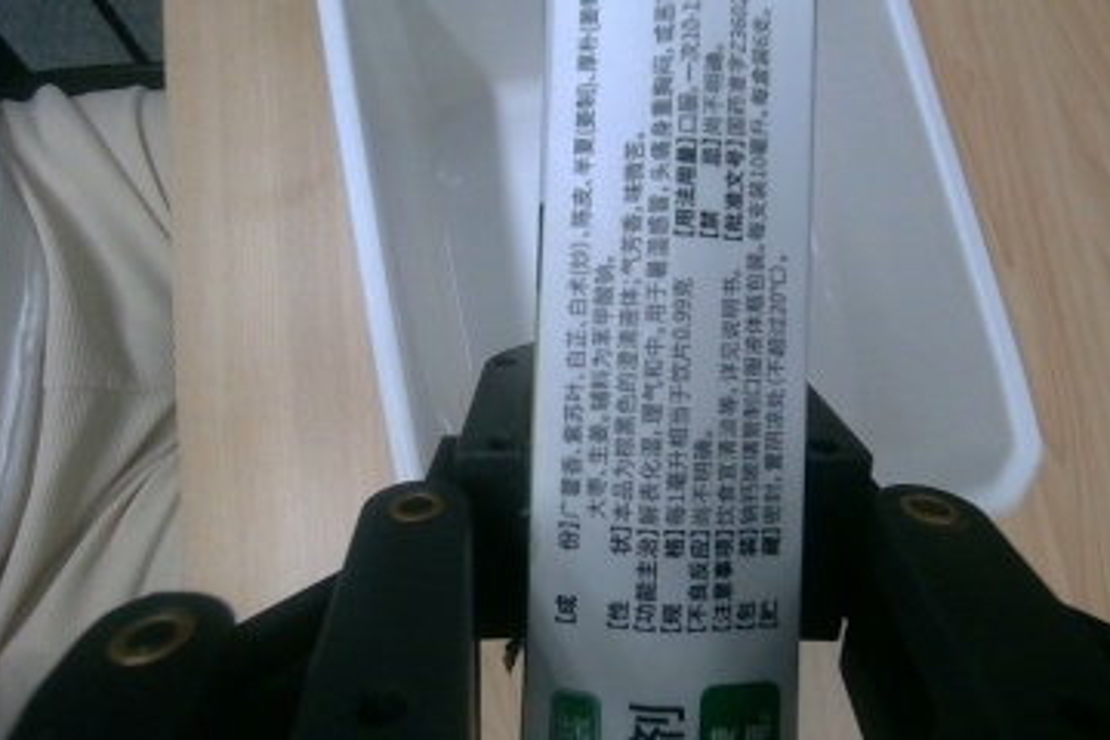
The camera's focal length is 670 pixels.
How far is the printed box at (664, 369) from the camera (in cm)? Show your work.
Actual span ≈ 2.9 cm
Endpoints: (534, 367), (806, 373)
Span in the image = √((806 − 534)² + (373 − 367)²) = 272 px
Depth = focal length × actual span / span in the image = 670 × 2.9 / 272 = 7.1 cm
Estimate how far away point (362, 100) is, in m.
0.206
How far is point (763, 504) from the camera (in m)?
0.072
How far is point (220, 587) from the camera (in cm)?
29.8
